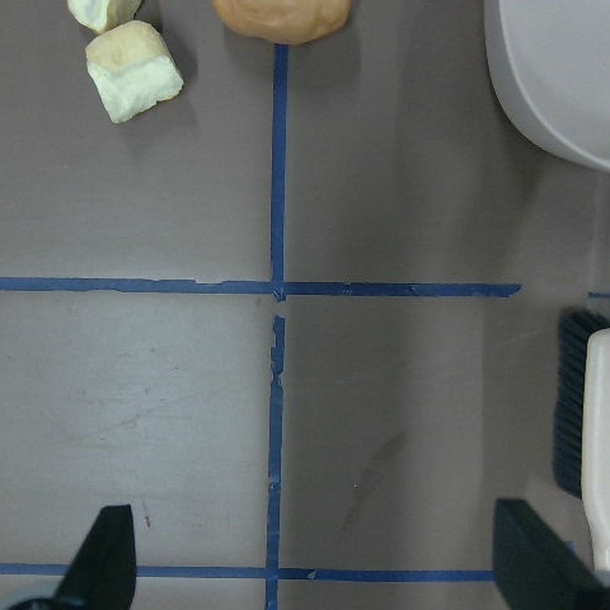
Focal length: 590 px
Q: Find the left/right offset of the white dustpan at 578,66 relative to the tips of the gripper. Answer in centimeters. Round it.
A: right by 21
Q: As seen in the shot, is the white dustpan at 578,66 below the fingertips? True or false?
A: False.
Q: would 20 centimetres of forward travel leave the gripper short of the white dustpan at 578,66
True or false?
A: True.
